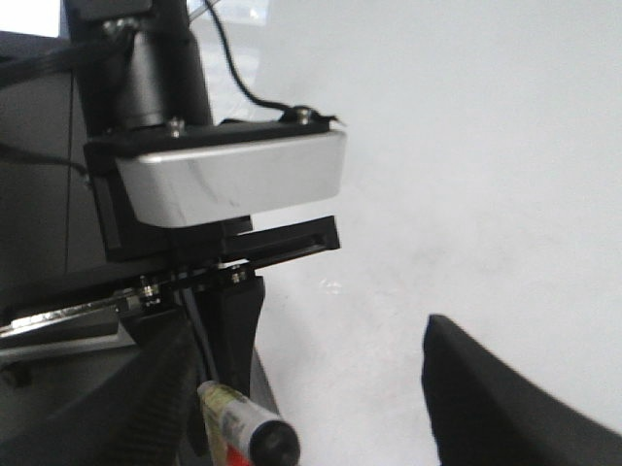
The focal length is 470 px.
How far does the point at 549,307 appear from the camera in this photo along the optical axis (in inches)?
12.47

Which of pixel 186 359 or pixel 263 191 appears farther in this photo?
pixel 263 191

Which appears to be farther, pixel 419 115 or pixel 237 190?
pixel 419 115

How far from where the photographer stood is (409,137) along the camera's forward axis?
0.45 metres

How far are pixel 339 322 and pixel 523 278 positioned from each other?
0.14 meters

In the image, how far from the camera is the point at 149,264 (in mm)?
206

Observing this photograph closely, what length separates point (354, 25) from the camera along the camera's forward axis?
0.57m

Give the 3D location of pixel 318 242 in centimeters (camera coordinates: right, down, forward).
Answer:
(0.2, 1.0, 25.0)

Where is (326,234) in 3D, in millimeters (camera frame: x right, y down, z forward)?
(6, 6, 252)

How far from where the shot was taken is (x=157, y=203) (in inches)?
6.12

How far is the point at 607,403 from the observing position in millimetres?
277

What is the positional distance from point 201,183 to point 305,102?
1.330 ft

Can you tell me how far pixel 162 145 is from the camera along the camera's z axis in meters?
0.15

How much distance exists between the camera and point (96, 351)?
140.7 cm

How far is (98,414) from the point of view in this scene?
73 millimetres

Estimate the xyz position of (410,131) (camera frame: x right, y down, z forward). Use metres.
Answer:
(0.090, -0.086, 0.450)

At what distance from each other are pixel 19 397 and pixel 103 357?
225 mm

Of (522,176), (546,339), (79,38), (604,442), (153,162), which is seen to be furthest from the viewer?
(522,176)

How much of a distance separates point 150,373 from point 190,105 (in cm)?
15.3

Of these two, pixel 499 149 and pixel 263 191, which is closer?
pixel 263 191

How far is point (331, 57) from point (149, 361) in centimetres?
51.9

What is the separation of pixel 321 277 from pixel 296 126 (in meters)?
0.27

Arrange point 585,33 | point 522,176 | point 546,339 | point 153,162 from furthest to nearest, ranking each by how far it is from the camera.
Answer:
point 585,33 → point 522,176 → point 546,339 → point 153,162
